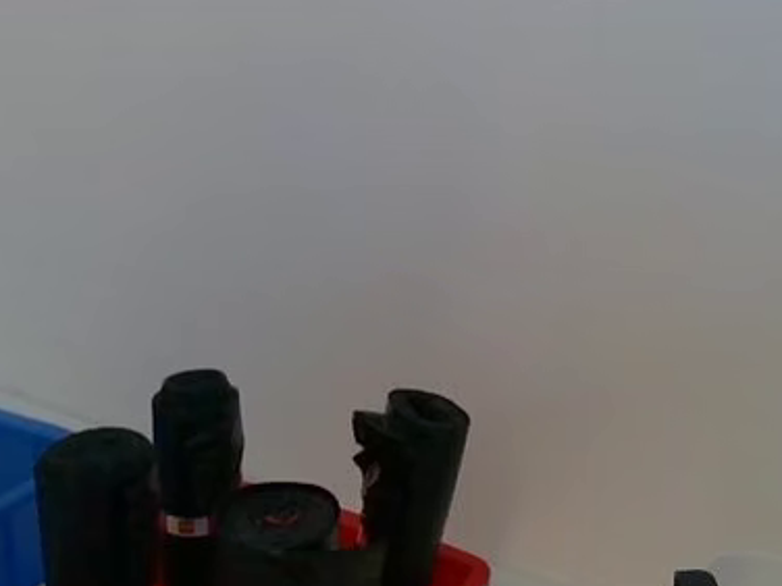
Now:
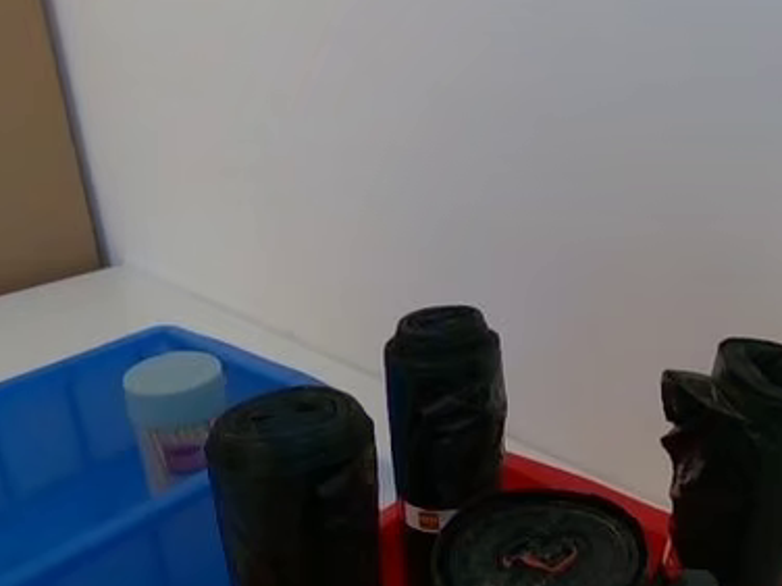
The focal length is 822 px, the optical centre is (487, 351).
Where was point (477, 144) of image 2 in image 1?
[209, 234]
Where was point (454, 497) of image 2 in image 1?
[205, 508]
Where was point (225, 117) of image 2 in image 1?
out of view
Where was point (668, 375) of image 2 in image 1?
[357, 414]
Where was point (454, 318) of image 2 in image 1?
[205, 379]
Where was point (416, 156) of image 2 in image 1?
[155, 239]
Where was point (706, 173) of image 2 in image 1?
[387, 270]
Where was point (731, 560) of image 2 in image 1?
[398, 532]
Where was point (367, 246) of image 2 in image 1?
[104, 312]
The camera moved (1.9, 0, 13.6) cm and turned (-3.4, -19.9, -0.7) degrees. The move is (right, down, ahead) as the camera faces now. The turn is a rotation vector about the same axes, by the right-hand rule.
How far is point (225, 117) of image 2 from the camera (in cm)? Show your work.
Match in image 1: out of view, so can't triangulate
Depth by eye ≈ 62.8 cm
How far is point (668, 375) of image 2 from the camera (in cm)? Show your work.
Match in image 1: (357, 414)
Lens distortion: small
Corrected for the turn = (357, 414) rotated by (3.4, 19.9, 0.7) degrees = (645, 365)
Shift in x = 645 − 668 = -23 px
Pixels from centre = 645 − 487 = 158 px
Depth = (focal length × move right − pixels from centre × move ahead) ÷ shift = (822 × 1.9 − 158 × 13.6) ÷ (-23) = (1561.8 − 2148.8) ÷ (-23) = -587 ÷ (-23) = 25.5 cm
